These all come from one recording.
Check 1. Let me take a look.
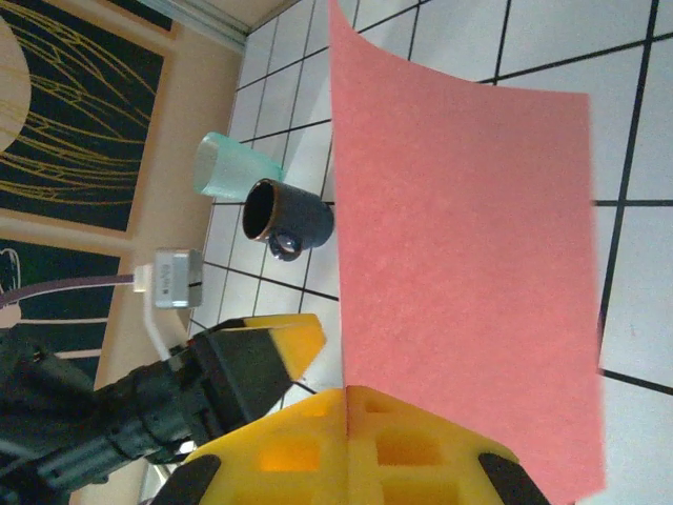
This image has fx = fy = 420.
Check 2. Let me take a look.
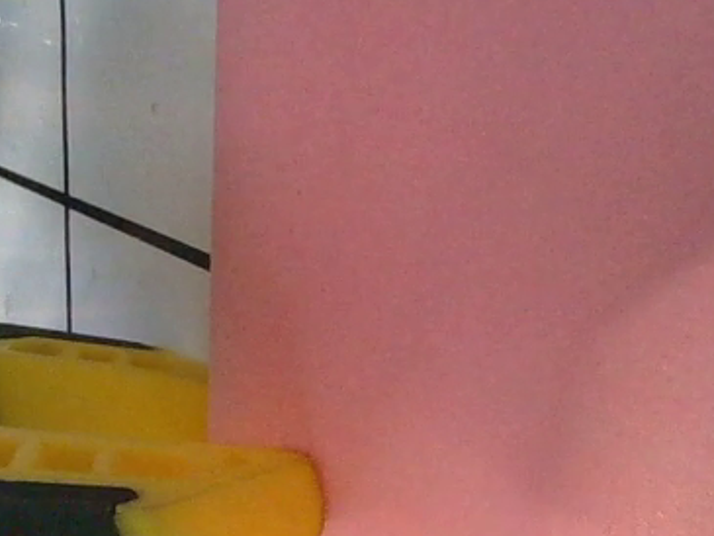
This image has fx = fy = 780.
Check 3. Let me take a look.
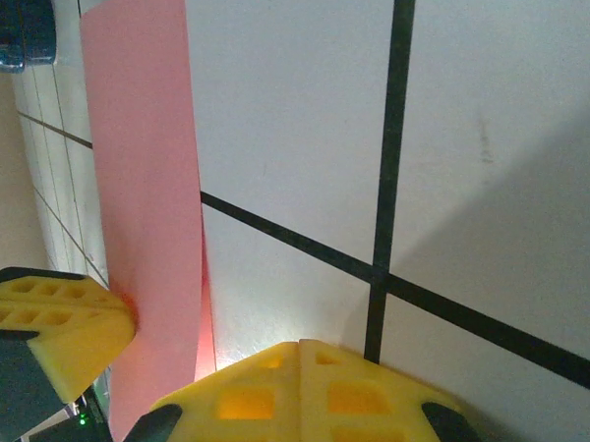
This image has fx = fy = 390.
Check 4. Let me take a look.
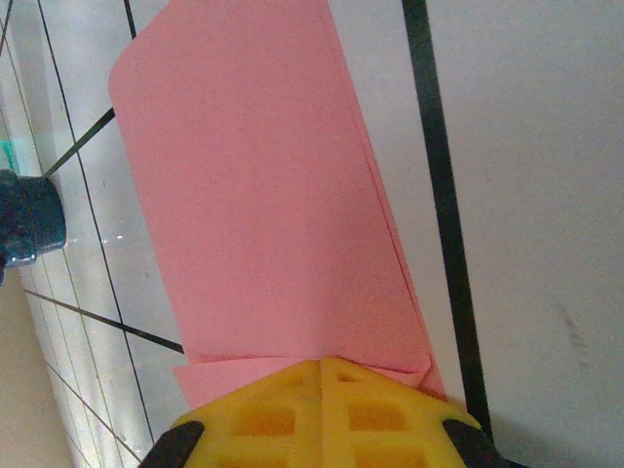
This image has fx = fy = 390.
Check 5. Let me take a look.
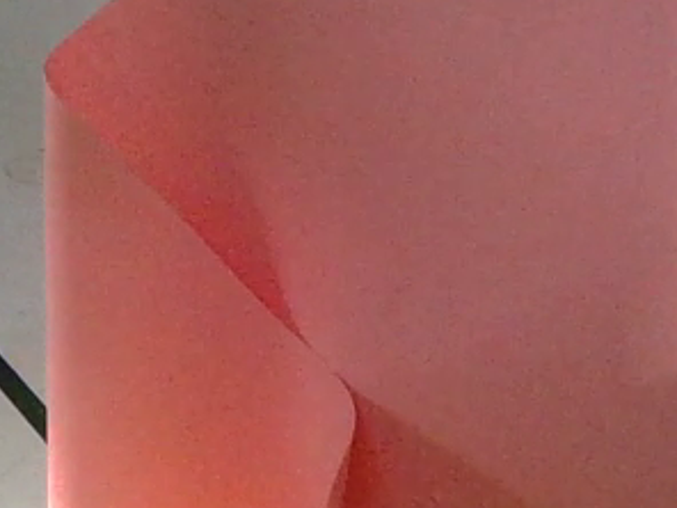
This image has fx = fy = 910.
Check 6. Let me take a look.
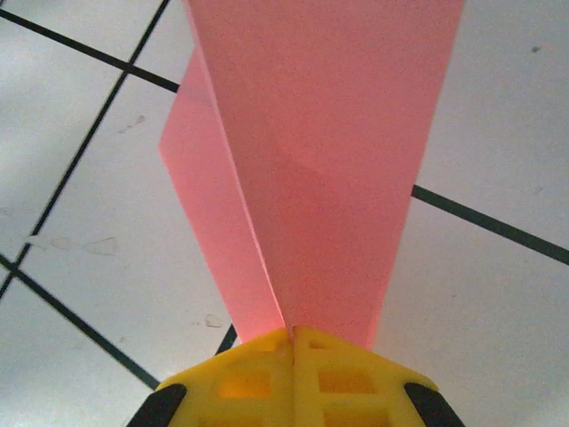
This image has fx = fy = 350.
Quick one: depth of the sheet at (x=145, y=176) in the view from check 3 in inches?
6.0
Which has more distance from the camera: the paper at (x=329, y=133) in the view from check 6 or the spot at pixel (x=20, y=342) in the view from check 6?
spot at pixel (x=20, y=342) in the view from check 6
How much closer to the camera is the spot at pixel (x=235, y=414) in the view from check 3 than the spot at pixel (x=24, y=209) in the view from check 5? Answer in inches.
2.6
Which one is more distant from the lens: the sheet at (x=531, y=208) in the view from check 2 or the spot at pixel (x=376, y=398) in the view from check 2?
spot at pixel (x=376, y=398) in the view from check 2
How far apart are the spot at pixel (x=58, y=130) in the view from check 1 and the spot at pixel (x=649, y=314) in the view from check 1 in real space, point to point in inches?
29.6
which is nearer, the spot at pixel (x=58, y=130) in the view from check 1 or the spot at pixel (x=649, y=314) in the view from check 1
spot at pixel (x=649, y=314) in the view from check 1
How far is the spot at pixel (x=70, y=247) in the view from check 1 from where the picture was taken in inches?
25.6
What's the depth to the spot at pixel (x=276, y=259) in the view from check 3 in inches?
3.7
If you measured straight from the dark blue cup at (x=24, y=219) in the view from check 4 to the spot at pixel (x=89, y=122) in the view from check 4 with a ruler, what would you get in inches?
4.1
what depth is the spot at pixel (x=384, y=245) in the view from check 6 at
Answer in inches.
4.4
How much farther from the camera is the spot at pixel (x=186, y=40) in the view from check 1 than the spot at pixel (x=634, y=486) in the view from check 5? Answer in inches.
25.4
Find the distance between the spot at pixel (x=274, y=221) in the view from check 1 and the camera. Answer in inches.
15.5
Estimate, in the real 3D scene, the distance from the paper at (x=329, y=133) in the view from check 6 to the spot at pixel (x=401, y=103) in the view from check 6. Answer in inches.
1.0
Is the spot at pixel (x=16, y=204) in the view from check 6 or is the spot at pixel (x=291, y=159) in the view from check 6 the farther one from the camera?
spot at pixel (x=16, y=204) in the view from check 6
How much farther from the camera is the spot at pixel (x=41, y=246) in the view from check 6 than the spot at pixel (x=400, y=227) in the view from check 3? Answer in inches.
3.3
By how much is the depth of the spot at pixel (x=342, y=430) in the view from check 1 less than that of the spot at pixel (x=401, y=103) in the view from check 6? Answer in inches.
1.8
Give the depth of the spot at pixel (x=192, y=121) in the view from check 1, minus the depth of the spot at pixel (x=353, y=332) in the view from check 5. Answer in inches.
25.3
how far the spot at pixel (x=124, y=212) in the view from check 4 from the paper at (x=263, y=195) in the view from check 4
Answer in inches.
4.1
